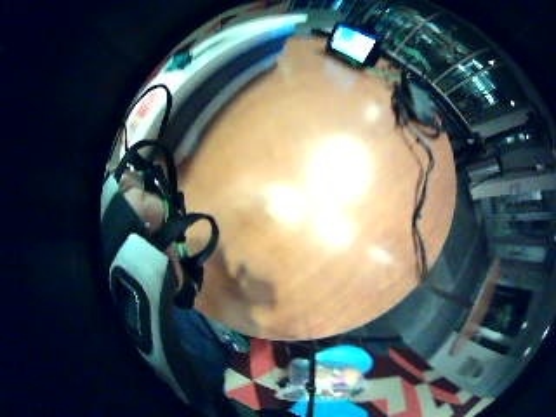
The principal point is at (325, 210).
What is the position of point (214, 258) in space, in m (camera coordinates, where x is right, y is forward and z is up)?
(-0.146, 0.143, -0.063)

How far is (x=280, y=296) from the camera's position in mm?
160

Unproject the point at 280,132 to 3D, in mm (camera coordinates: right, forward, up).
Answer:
(-63, 173, 107)

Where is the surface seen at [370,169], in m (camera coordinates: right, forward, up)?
(0.065, 0.195, 0.059)

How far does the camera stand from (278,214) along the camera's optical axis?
0.542 ft

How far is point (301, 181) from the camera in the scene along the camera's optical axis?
174mm

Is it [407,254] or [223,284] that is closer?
[223,284]

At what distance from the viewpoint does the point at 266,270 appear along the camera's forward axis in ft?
0.519

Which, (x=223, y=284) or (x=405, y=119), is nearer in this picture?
(x=223, y=284)

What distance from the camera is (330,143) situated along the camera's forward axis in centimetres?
18.6

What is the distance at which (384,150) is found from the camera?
0.672ft

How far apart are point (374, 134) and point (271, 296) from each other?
286 millimetres

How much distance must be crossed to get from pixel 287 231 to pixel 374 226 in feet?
0.377

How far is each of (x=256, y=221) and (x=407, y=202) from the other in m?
0.221

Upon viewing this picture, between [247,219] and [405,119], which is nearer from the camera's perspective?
[247,219]

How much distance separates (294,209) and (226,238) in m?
0.097

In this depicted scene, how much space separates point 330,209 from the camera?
0.179 meters

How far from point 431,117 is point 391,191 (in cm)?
24.0

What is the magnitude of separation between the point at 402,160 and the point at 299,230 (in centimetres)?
19.9

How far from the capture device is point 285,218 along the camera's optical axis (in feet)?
0.548

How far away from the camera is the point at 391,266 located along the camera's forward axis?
0.191 meters
